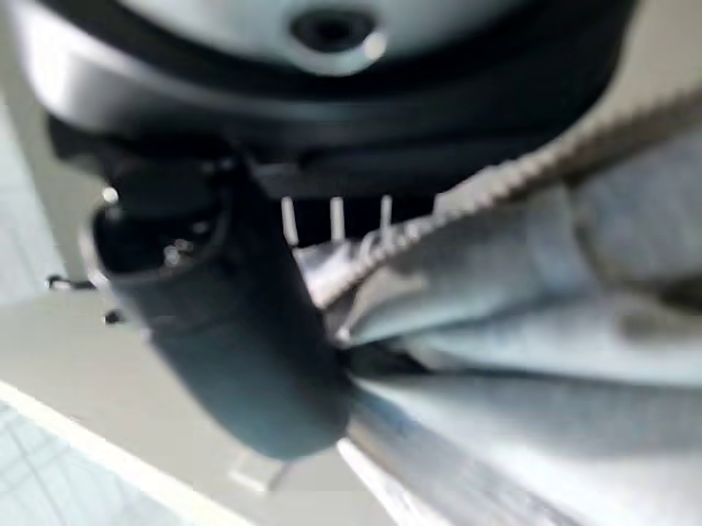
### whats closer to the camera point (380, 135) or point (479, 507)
point (380, 135)

